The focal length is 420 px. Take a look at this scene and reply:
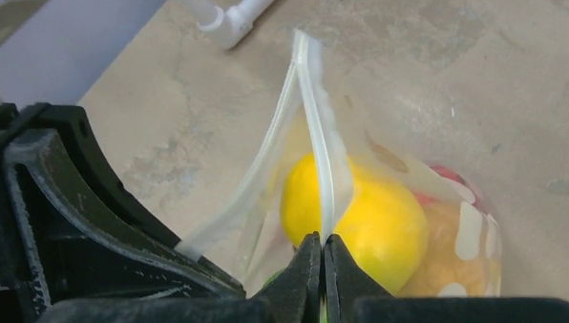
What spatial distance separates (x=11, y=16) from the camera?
13.3cm

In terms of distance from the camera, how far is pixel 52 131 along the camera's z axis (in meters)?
0.156

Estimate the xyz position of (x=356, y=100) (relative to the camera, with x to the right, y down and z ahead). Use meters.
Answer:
(0.075, -0.063, 0.426)

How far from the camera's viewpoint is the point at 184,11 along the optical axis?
1.875 feet

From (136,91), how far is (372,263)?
1.498 ft

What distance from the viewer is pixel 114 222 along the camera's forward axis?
173 millimetres

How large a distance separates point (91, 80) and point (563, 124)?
598 millimetres

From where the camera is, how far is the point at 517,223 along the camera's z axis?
1.076ft

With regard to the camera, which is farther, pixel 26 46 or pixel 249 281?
pixel 26 46

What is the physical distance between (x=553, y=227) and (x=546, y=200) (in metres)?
0.023

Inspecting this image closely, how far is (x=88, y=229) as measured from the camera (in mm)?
159

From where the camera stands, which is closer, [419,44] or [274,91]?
[419,44]

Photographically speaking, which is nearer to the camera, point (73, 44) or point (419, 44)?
point (419, 44)

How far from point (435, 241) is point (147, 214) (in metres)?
0.149

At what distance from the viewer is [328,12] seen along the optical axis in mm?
475

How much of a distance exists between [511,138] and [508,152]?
0.046ft

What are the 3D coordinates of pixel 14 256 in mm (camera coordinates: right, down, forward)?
(-90, 32, 148)

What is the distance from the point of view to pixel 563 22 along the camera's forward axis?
1.189 ft

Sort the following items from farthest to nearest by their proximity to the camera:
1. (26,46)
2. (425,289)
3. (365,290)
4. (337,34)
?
(26,46)
(337,34)
(425,289)
(365,290)

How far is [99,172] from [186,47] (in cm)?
39.9

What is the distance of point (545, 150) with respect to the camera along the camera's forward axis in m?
0.336

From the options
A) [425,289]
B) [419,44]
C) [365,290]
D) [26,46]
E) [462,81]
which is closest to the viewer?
[365,290]

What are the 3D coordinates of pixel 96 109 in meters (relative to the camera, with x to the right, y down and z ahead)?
(-0.247, -0.069, 0.579)
